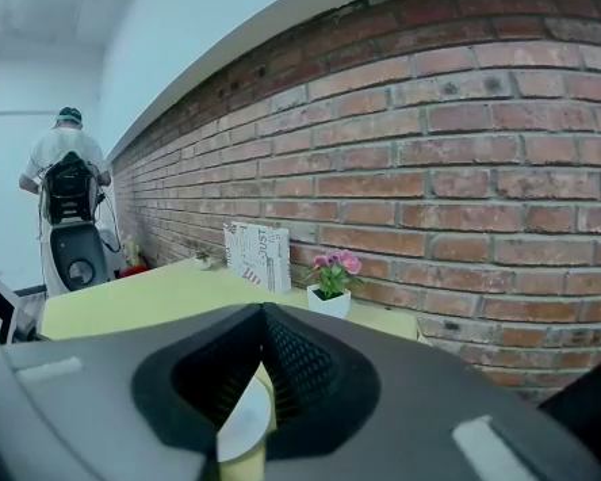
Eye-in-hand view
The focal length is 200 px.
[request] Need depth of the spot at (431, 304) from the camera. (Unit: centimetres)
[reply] 40.7 cm
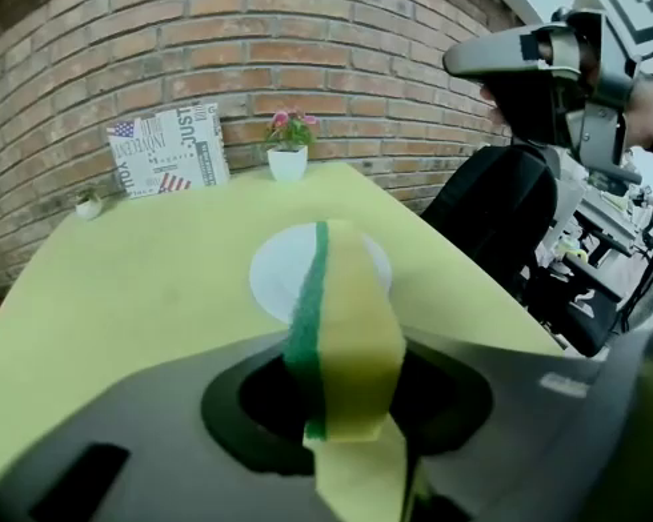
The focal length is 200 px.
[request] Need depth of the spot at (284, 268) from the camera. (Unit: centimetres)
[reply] 22.5 cm
